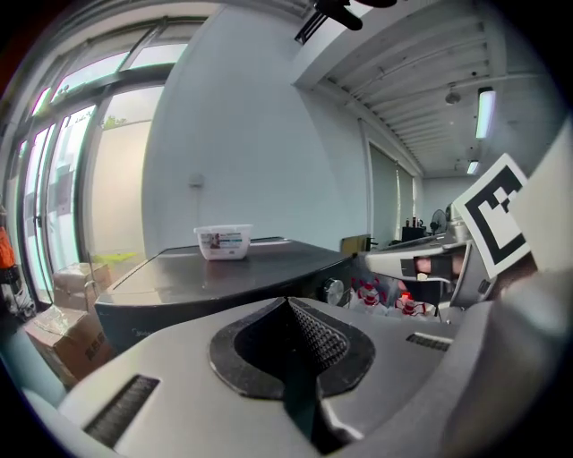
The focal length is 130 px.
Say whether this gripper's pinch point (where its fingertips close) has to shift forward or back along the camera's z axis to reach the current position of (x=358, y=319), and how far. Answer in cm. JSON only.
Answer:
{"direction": "back", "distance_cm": 4.3}

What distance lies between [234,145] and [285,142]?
426 millimetres

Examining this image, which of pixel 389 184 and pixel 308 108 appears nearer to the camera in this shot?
pixel 308 108

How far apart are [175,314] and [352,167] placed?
184.2cm

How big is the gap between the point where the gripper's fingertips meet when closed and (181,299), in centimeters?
18.8

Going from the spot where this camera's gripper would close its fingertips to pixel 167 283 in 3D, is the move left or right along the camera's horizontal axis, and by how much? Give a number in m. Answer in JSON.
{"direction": "left", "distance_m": 0.247}

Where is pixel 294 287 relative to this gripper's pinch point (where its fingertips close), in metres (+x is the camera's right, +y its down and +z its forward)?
(0.007, 0.053, 0.135)

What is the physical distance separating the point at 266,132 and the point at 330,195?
2.715ft

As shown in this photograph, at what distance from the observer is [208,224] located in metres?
0.831

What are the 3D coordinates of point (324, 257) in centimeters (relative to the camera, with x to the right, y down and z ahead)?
(10.6, 7.1, 36.2)

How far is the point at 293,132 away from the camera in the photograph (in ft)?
3.424

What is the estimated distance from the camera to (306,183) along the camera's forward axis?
115.2cm

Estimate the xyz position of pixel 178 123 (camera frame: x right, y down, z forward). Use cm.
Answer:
(-74.9, -75.4, 64.0)

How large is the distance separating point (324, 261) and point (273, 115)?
4.097 feet

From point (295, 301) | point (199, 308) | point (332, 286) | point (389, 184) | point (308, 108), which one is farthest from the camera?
point (389, 184)

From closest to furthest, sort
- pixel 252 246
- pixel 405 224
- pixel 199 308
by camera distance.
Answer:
pixel 199 308
pixel 252 246
pixel 405 224

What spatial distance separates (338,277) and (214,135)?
1118 millimetres

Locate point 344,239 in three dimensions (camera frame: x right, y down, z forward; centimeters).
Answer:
(65.0, 8.6, 144.0)

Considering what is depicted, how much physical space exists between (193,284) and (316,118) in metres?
1.658

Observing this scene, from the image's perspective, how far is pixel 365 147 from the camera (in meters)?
1.558

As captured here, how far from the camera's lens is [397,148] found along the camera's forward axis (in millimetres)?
2076

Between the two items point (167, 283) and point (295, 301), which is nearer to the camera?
point (295, 301)

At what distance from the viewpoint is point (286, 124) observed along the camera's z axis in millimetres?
1003

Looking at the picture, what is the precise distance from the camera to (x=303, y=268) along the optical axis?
292 mm

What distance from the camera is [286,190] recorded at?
1065mm

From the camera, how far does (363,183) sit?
157.6cm
